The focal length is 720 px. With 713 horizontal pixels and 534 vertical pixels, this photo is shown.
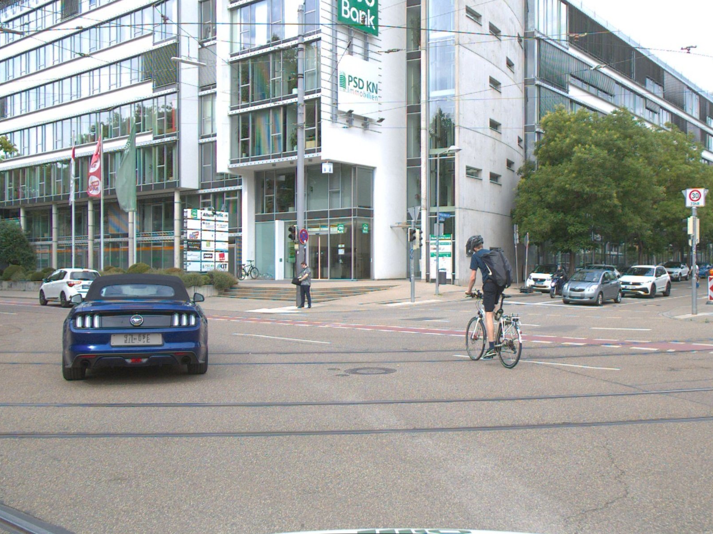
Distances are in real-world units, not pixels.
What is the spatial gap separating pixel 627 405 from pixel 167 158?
4898 cm

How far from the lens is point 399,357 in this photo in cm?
1224

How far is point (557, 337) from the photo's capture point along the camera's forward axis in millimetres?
15468

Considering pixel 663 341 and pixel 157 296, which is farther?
pixel 663 341

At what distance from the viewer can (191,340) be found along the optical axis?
9.11 metres

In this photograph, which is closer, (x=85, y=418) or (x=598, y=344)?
(x=85, y=418)

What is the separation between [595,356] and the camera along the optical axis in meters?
12.0

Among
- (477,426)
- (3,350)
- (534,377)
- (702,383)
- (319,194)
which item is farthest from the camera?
(319,194)

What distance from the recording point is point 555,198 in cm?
4085

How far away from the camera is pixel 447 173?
1714 inches

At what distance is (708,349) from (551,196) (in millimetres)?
28873

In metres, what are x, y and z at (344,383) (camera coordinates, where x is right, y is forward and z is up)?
(-0.16, 9.42, -1.45)

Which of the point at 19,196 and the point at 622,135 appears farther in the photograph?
the point at 19,196

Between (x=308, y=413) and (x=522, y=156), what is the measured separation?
150 feet

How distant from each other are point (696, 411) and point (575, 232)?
3561cm

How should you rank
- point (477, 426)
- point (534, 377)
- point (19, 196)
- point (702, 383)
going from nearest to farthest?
1. point (477, 426)
2. point (702, 383)
3. point (534, 377)
4. point (19, 196)

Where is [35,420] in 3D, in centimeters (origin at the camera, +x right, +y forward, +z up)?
(-315, 718, -145)

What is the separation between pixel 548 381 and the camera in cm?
940

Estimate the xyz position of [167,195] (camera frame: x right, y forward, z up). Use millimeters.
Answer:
(-13760, 52794, 4996)

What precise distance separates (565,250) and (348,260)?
14.5 m

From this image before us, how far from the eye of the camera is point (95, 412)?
7.63 meters

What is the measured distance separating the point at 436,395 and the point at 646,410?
7.68ft

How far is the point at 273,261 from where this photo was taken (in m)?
46.0
